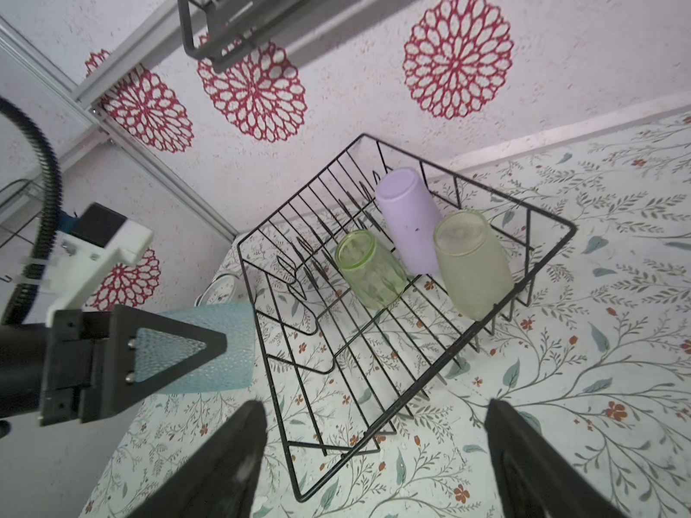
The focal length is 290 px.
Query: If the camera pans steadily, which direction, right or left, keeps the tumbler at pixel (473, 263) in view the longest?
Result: Right.
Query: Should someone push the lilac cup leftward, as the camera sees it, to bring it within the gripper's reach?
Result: Yes.
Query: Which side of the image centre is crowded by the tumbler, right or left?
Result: Right.
